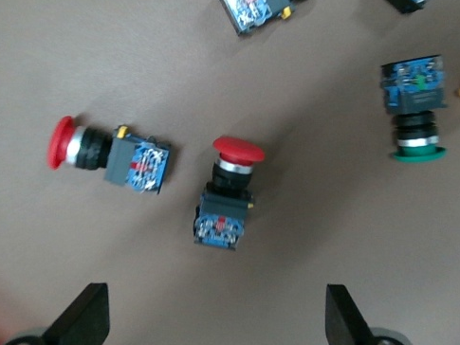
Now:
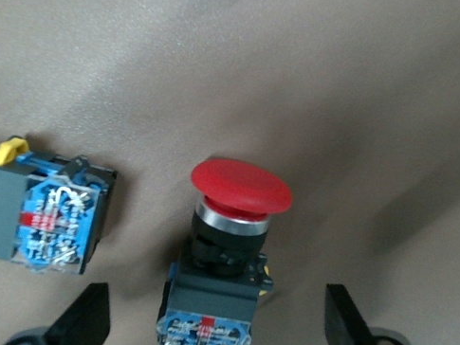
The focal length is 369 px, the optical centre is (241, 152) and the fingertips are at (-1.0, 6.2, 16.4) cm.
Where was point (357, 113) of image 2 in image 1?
[300, 113]
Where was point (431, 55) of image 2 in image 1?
[338, 81]
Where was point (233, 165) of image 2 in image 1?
[234, 139]
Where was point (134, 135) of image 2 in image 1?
[180, 125]
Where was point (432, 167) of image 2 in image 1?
[342, 142]
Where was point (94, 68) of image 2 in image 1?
[159, 89]
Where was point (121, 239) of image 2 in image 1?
[173, 182]
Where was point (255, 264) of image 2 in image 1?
[246, 194]
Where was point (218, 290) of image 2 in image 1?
[227, 203]
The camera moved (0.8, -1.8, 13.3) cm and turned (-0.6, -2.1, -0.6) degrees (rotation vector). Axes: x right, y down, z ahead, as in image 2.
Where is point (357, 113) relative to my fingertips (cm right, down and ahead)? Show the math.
Match in image 1: (300, 113)
Lens distortion: small
With the camera's turn undone = (300, 113) rotated by (0.6, 2.1, 0.6) degrees = (314, 110)
Disparity in x = 314 − 357 = -43 px
Pixels from centre = 314 − 241 = 73 px
Depth = (focal length × move right − pixels from centre × move ahead) / disparity = (369 × 0.8 − 73 × 13.3) / (-43) = (295.2 − 970.9) / (-43) = -675.7 / (-43) = 15.7 cm
Right of the camera = (x − centre x) × depth / focal length = (357 − 241) × 15.7 / 369 = 4.9 cm
Down from the camera = (y − centre y) × depth / focal length = (113 − 152) × 15.7 / 369 = -1.7 cm
Offset = (right, down, depth) − fingertips = (4.9, -1.7, 15.7) − (-1.0, 6.2, 16.4) = (5.9, -7.9, -0.7) cm
Between the fingers? no
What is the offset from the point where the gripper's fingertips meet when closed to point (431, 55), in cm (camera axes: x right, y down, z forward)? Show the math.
Match in image 1: (338, 81)
Lens distortion: small
With the camera's turn undone = (338, 81) rotated by (0.6, 2.1, 0.6) degrees = (354, 77)
Disparity in x = 354 − 431 = -77 px
Pixels from centre = 354 − 241 = 113 px
Depth = (focal length × move right − pixels from centre × move ahead) / disparity = (369 × 0.8 − 113 × 13.3) / (-77) = (295.2 − 1502.9) / (-77) = -1207.7 / (-77) = 15.7 cm
Right of the camera = (x − centre x) × depth / focal length = (431 − 241) × 15.7 / 369 = 8.1 cm
Down from the camera = (y − centre y) × depth / focal length = (55 − 152) × 15.7 / 369 = -4.1 cm
Offset = (right, down, depth) − fingertips = (8.1, -4.1, 15.7) − (-1.0, 6.2, 16.4) = (9.1, -10.3, -0.7) cm
Between the fingers? no
